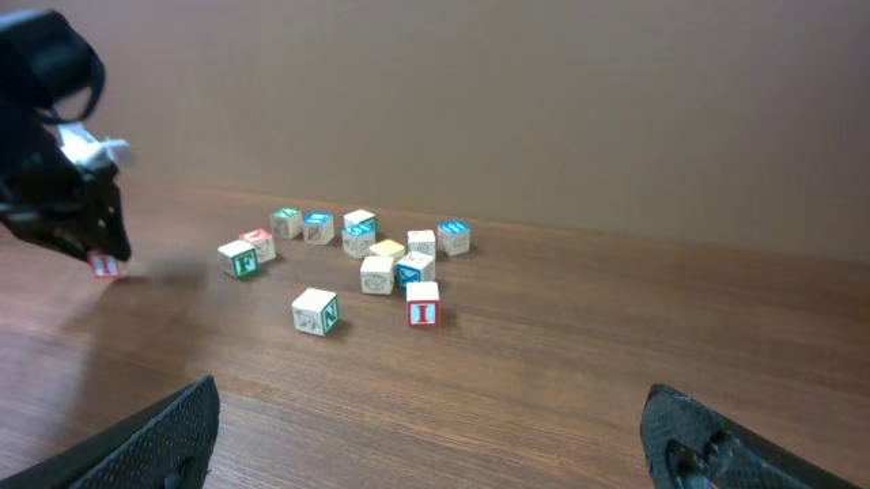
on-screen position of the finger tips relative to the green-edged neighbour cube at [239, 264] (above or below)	below
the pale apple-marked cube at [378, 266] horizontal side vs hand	left
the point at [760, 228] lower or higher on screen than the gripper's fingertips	higher
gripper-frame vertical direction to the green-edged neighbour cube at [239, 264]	down
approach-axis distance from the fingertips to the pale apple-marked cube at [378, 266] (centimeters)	33.2
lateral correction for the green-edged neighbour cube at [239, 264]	left
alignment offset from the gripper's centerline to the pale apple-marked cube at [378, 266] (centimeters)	left by 5.6, down by 14.0
